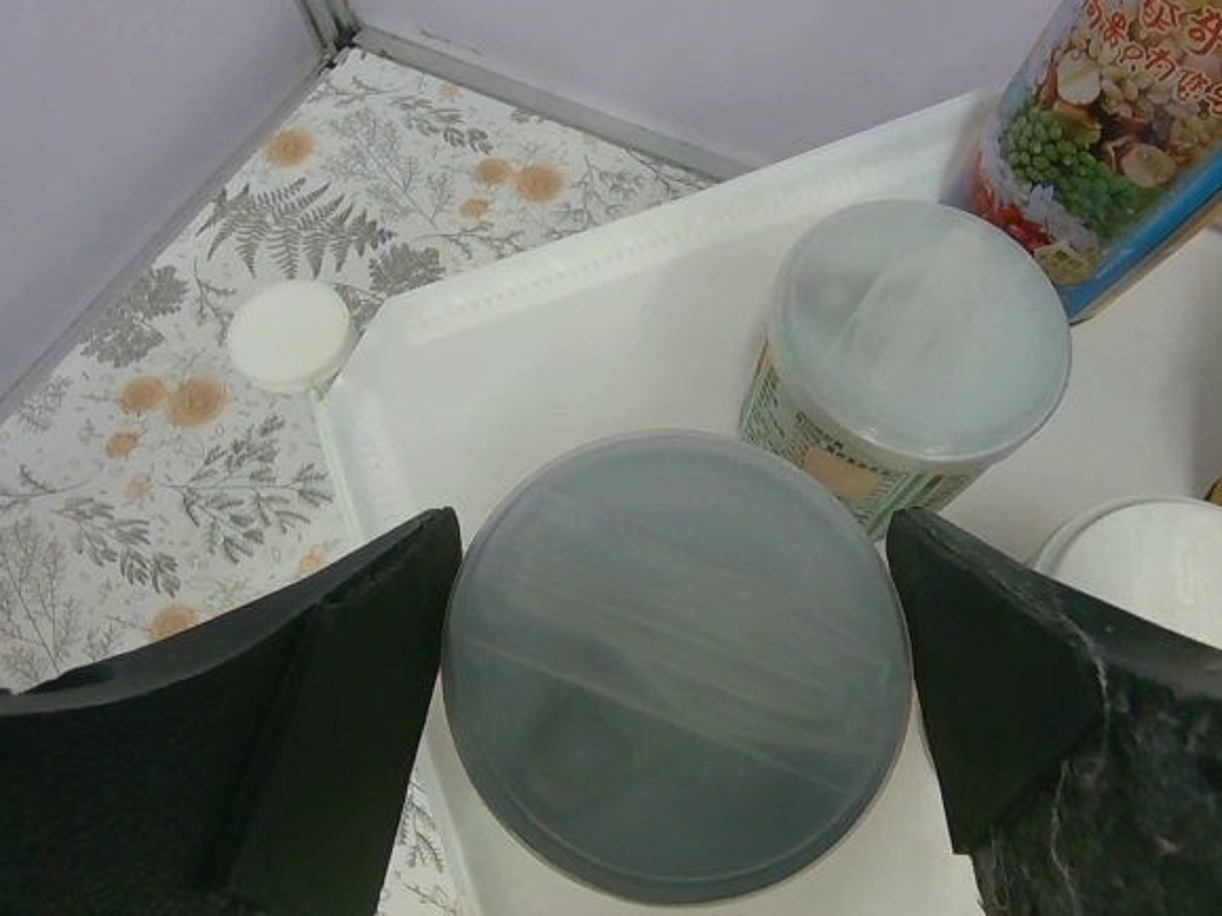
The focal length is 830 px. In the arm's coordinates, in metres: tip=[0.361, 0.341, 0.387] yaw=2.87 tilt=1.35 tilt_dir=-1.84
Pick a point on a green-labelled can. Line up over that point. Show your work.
Green-labelled can: at (921, 336)
Going straight down, the gripper lands at: (675, 522)
Gap right in the image ~ 0.053 m
Gap up in the image ~ 0.045 m
Image right, in the arm's axes = (cos(yaw), sin(yaw)) = (cos(2.87), sin(2.87)) = (-0.963, 0.268)
Image up, in the arm's axes = (-sin(yaw), cos(yaw)) = (-0.268, -0.963)
Move = gap right * image right + gap up * image up = 0.053 * (-0.963, 0.268) + 0.045 * (-0.268, -0.963) = (-0.063, -0.029) m
New position = tip + move = (0.361, 0.341) + (-0.063, -0.029) = (0.298, 0.312) m
Distance to move = sqrt((-0.063)**2 + (-0.029)**2) = 0.069 m
Lined up before the move (within 0.02 m)? 0.069 >= 0.02, so no
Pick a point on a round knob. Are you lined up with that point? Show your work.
Round knob: at (288, 336)
Going straight down, the gripper lands at: (675, 522)
Gap right in the image ~ -0.114 m
Gap up in the image ~ 0.078 m
Image right, in the arm's axes = (cos(yaw), sin(yaw)) = (cos(2.87), sin(2.87)) = (-0.963, 0.268)
Image up, in the arm's axes = (-sin(yaw), cos(yaw)) = (-0.268, -0.963)
Move = gap right * image right + gap up * image up = -0.114 * (-0.963, 0.268) + 0.078 * (-0.268, -0.963) = (0.089, -0.106) m
New position = tip + move = (0.361, 0.341) + (0.089, -0.106) = (0.450, 0.235) m
Distance to move = sqrt(0.089**2 + (-0.106)**2) = 0.138 m
Lined up (within 0.02 m)? 0.138 >= 0.02, so no
